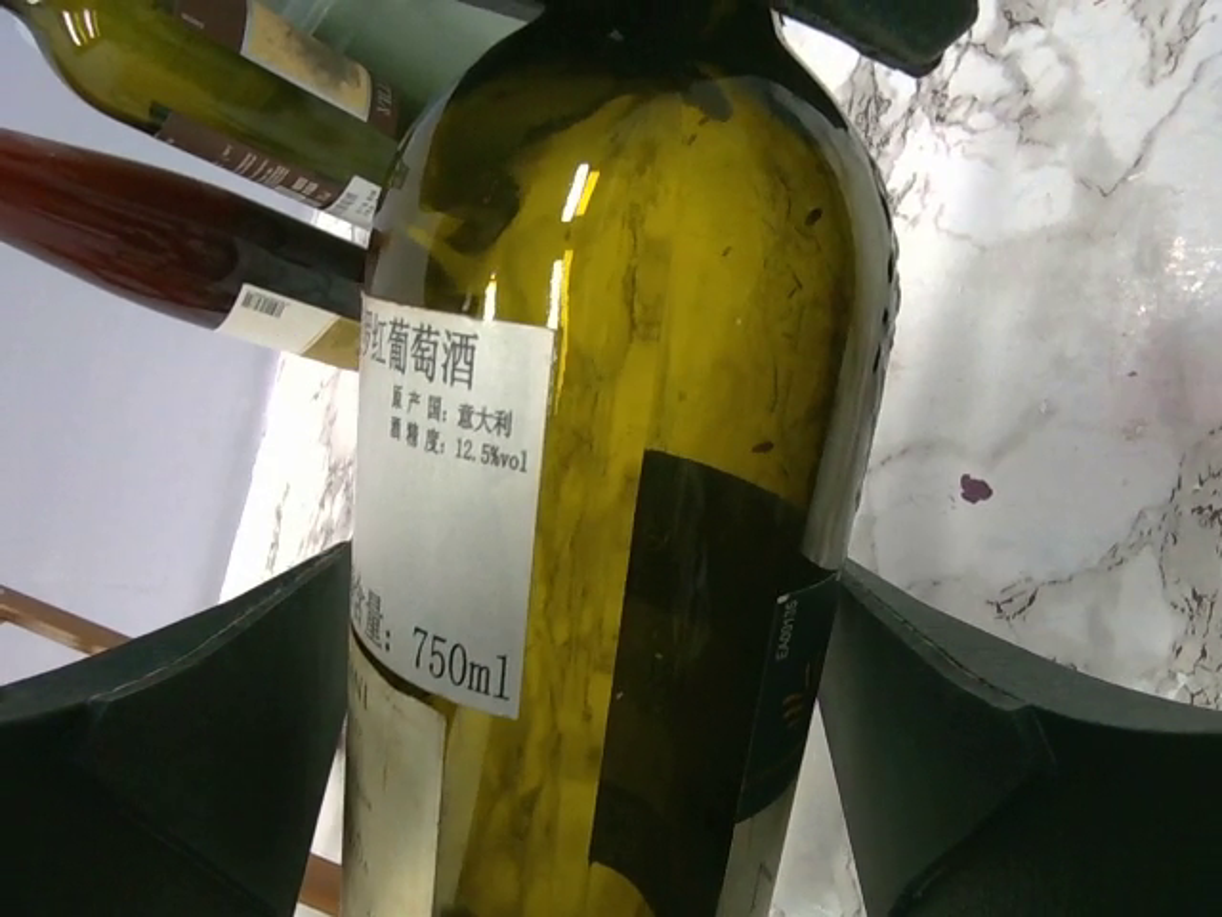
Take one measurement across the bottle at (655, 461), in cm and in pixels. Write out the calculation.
True span ≈ 6.5 cm
Edge pixels: (357, 451), (864, 469)
Span in pixels = √((864 − 357)² + (469 − 451)²) = 507 px
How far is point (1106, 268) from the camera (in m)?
0.204
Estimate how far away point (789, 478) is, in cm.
8.6
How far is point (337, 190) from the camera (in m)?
0.374
